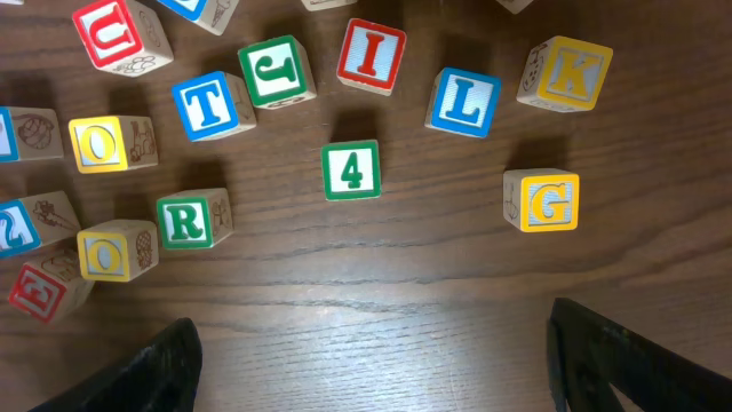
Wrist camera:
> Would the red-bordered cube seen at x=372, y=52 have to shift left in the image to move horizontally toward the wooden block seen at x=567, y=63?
No
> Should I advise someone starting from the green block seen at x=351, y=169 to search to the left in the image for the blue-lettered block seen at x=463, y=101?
No
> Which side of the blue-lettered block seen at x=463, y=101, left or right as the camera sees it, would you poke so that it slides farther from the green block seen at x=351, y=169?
Left
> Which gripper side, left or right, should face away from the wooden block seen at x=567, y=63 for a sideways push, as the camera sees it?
Left
